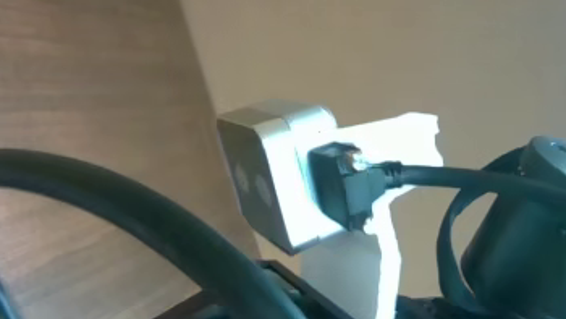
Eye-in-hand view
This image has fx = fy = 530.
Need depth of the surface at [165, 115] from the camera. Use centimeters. 76.4 centimeters.
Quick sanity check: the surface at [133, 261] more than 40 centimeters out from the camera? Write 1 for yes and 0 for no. 1
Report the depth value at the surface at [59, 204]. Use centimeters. 54.9 centimeters.
